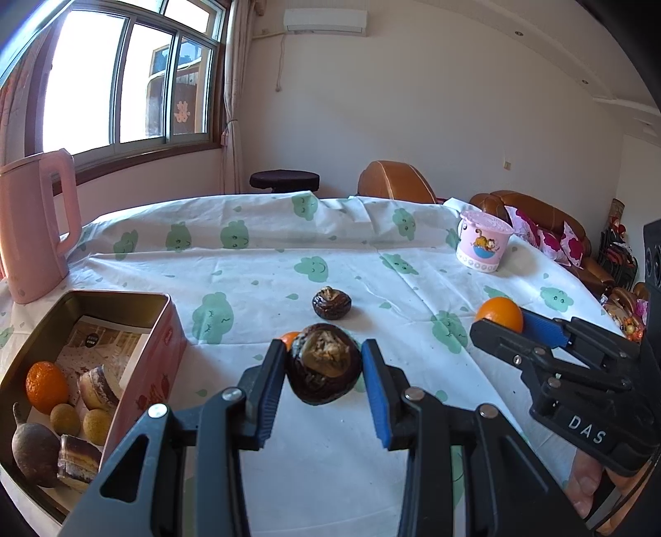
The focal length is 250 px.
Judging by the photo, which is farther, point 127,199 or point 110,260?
point 127,199

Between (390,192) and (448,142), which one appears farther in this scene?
(448,142)

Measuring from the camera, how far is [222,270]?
30.2 cm

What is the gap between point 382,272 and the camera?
0.330 m

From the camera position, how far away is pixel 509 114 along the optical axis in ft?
5.574

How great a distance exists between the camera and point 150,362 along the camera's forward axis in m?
0.131

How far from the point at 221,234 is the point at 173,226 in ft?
0.269

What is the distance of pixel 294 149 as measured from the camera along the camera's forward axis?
2212mm

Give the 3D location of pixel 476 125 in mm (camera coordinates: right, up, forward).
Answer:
(1576, 1616, 1860)

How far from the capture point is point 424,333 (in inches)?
9.00

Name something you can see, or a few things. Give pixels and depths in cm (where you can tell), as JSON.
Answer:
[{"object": "dark wrinkled fruit", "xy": [324, 369], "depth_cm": 10.6}, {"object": "pink tin box", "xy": [165, 330], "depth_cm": 15.8}, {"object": "pink kettle", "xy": [35, 223]}, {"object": "orange", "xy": [499, 314], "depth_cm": 12.8}]

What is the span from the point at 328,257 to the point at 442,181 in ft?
8.098

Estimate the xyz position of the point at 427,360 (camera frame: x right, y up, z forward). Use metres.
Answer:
(0.092, -0.069, 0.203)

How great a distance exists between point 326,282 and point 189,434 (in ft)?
0.821

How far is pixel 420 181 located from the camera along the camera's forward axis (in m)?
1.268

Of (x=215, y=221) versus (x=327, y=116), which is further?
(x=327, y=116)

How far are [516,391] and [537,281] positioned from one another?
0.260 metres

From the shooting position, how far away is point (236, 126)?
187.0cm
